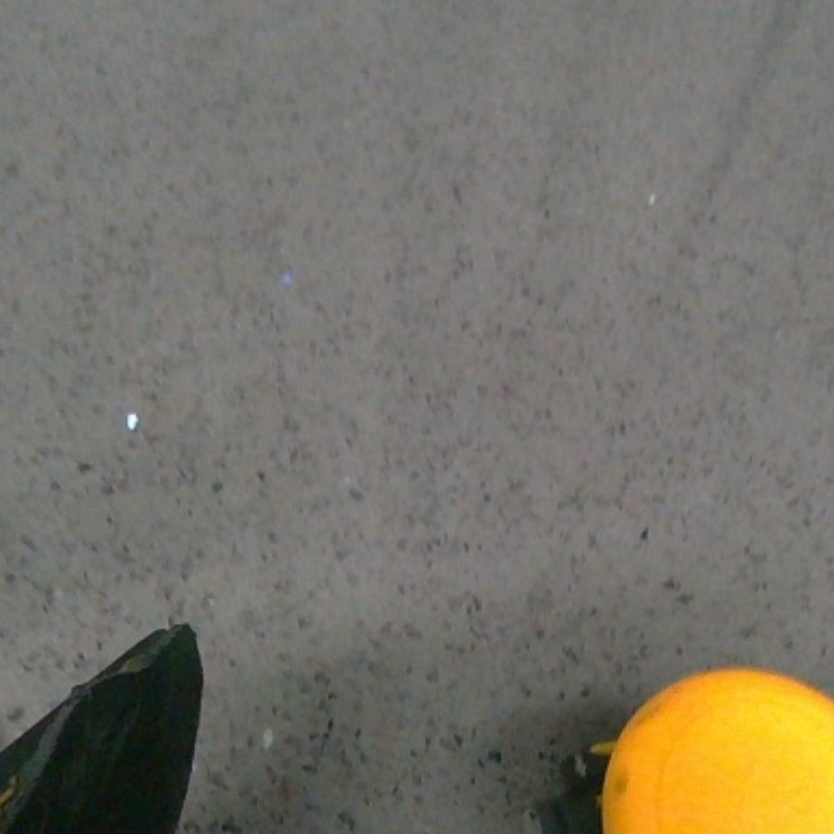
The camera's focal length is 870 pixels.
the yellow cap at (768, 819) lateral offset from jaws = Right: 2.8 cm.
